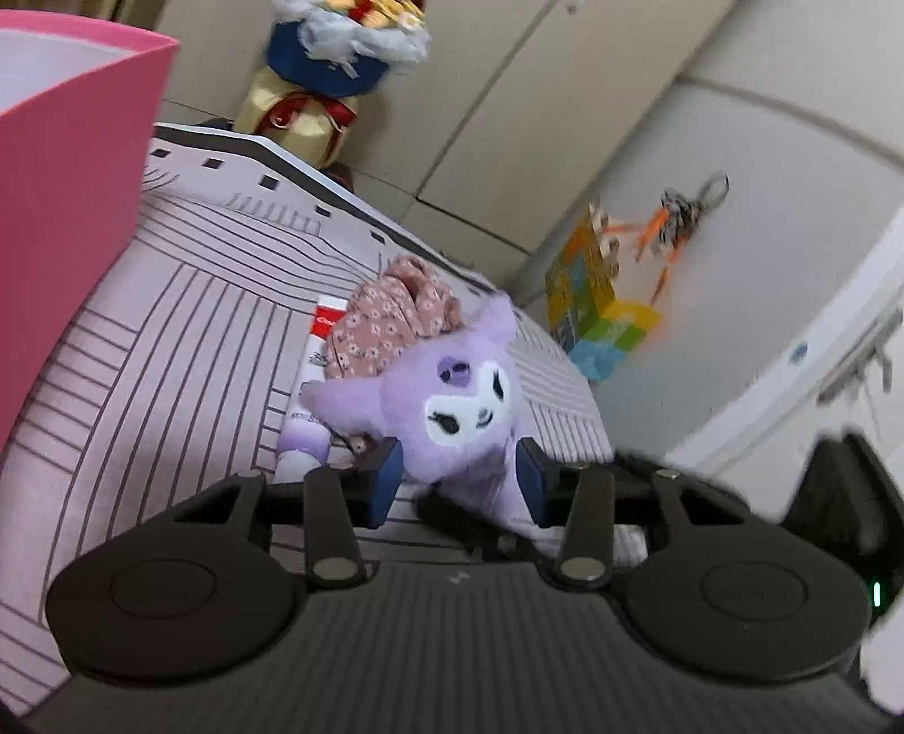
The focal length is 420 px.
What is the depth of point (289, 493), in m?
0.091
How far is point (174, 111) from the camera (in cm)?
62.8
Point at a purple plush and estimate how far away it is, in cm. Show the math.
Pixel: (450, 398)
Edge pixels: (405, 350), (482, 511)
Size in the image = sqrt((482 - 405)**2 + (511 - 350)**2) = 178 px
Real size ~ 7.7 cm
Depth = focal length * real size / size in the image = 420 * 7.7 / 178 = 18.2 cm
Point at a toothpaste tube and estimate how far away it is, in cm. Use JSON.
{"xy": [303, 447], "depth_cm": 15.9}
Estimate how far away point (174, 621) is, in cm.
4.0
